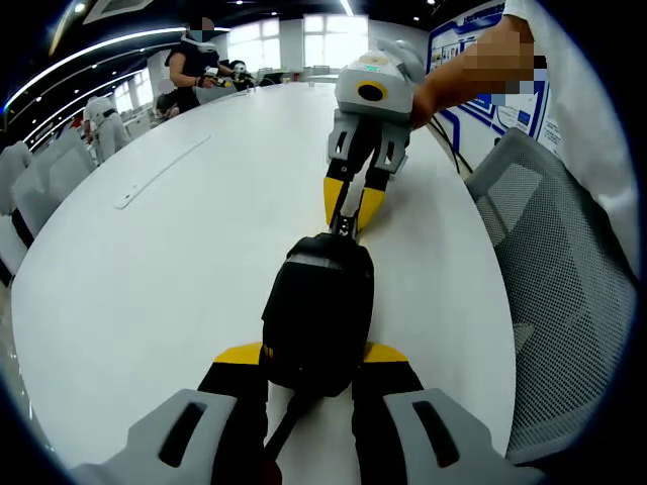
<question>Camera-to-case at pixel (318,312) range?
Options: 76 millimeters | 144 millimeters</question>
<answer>76 millimeters</answer>
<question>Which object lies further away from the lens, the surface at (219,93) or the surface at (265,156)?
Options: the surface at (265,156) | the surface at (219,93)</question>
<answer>the surface at (219,93)</answer>
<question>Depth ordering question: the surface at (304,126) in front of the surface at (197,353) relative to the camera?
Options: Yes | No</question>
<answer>No</answer>
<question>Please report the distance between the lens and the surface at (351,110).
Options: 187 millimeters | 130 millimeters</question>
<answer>187 millimeters</answer>
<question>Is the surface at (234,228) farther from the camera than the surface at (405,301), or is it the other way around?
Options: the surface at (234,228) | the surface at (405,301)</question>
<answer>the surface at (234,228)</answer>
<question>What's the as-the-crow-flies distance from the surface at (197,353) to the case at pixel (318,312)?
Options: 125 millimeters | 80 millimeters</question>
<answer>125 millimeters</answer>
